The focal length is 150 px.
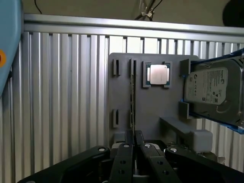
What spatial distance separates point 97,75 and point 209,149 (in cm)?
24.4

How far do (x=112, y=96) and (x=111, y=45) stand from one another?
112 mm

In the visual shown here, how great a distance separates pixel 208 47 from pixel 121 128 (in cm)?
28.2

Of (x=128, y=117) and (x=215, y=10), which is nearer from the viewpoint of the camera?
(x=128, y=117)

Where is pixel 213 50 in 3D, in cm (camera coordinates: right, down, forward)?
(21.9, -10.3, 35.5)

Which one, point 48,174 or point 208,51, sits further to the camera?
point 208,51

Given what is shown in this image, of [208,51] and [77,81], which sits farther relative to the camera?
[208,51]

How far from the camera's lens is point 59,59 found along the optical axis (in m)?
0.32

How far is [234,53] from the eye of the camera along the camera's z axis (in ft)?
0.68

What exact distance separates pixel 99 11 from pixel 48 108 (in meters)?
1.06

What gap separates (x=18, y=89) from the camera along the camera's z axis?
0.31 meters

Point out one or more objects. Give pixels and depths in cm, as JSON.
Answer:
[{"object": "ram", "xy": [131, 99], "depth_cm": 32.7}, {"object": "silver hard drive", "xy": [213, 88], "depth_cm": 24.8}, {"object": "plate", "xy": [153, 106], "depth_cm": 33.9}, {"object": "square silver processor", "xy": [157, 74], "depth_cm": 32.0}]

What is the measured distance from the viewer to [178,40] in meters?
0.34

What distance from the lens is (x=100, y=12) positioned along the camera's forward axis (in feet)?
3.77

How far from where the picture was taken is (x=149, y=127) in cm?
34.1

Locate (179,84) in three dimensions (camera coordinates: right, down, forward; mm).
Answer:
(132, -21, 342)

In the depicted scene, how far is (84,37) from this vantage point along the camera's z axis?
32.2 cm

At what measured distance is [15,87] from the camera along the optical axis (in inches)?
12.33
